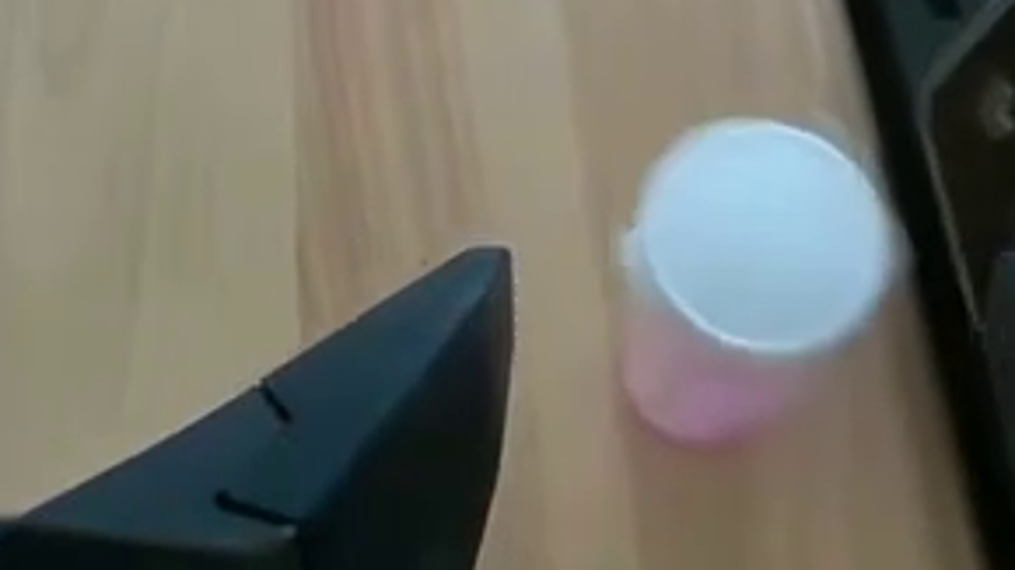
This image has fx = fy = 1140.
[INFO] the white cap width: 28 mm
